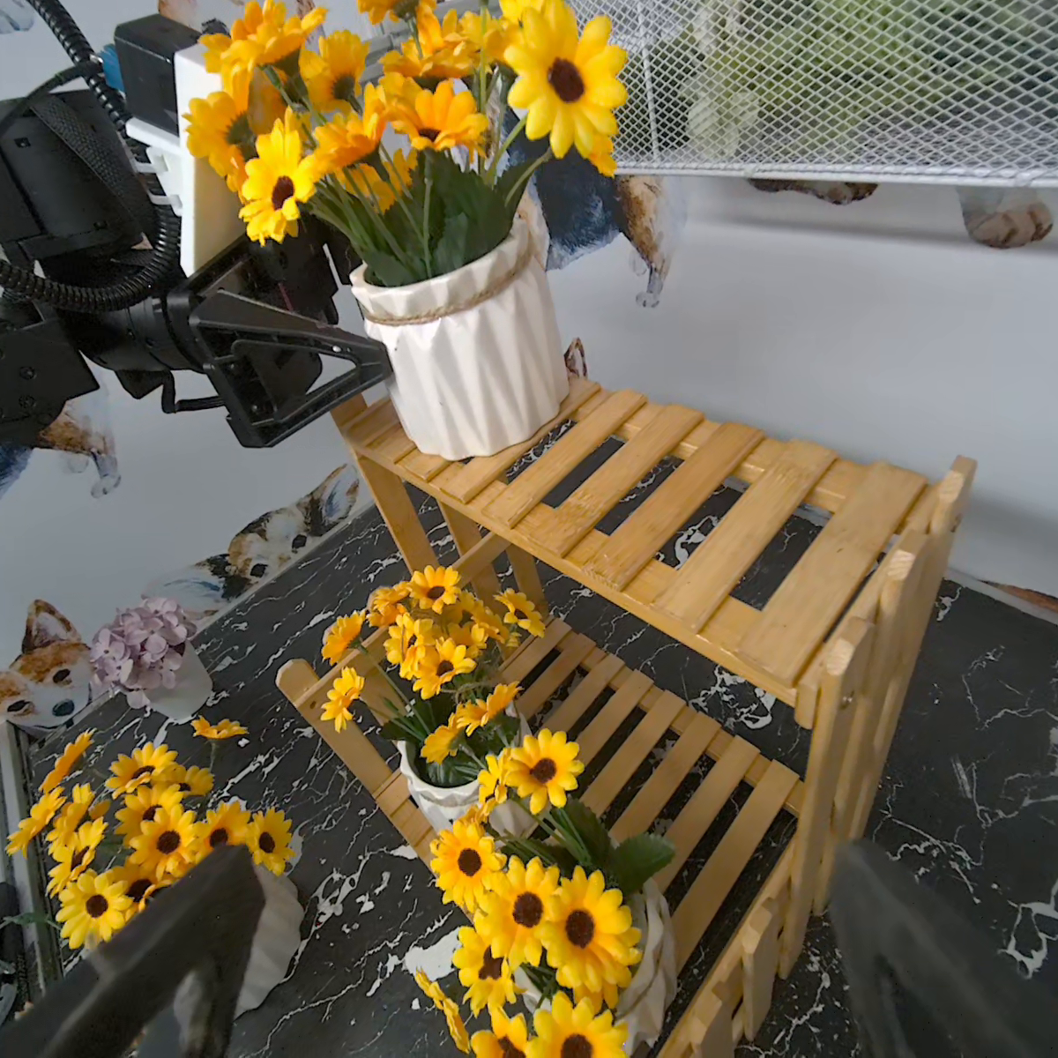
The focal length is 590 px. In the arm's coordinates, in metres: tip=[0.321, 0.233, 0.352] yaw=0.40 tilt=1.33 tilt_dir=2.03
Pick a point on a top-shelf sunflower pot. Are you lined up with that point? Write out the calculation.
Top-shelf sunflower pot: at (420, 192)
Spot straight below the gripper: below the picture
Offset right in the picture ~ -0.040 m
Offset up in the picture ~ 0.218 m
Picture right, in the arm's axes = (cos(yaw), sin(yaw)) = (cos(0.40), sin(0.40)) = (0.921, 0.389)
Picture up, in the arm's axes = (-sin(yaw), cos(yaw)) = (-0.389, 0.921)
Move = offset right * picture right + offset up * picture up = -0.040 * (0.921, 0.389) + 0.218 * (-0.389, 0.921) = (-0.122, 0.185) m
Goal = tip + move = (0.321, 0.233) + (-0.122, 0.185) = (0.199, 0.418) m
Distance to move = sqrt((-0.122)**2 + 0.185**2) = 0.222 m
Lined up (within 0.02 m)? 0.222 >= 0.02, so no
